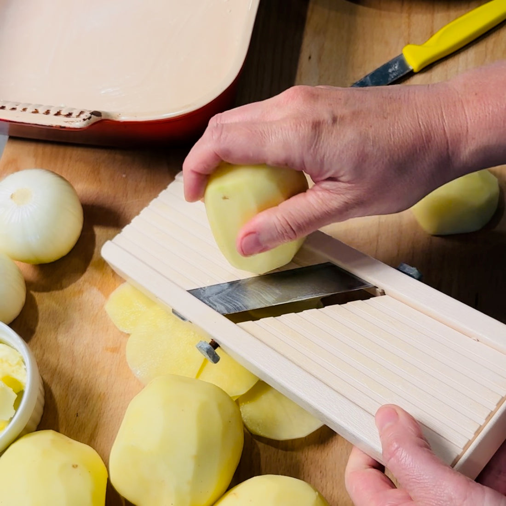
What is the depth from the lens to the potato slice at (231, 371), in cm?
71.3
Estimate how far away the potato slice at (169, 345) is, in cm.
72.9
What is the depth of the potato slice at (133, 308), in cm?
75.3
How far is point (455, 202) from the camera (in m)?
0.741
